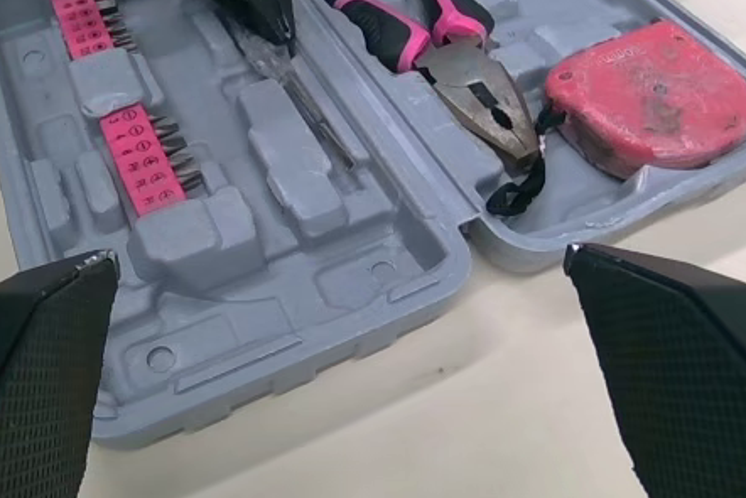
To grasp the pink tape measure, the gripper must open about 6.3 centimetres.
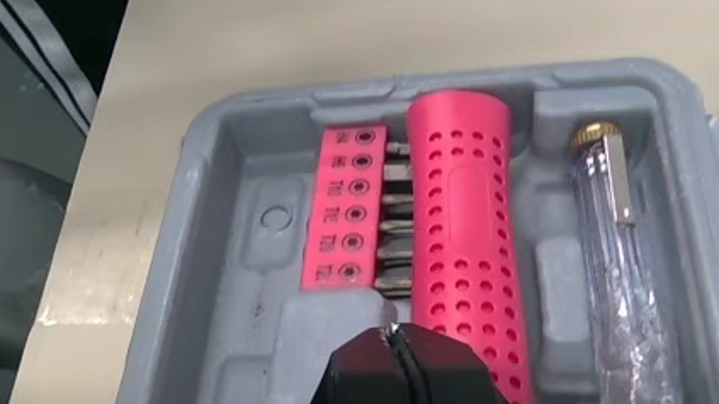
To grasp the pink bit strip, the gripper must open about 1.7 centimetres.
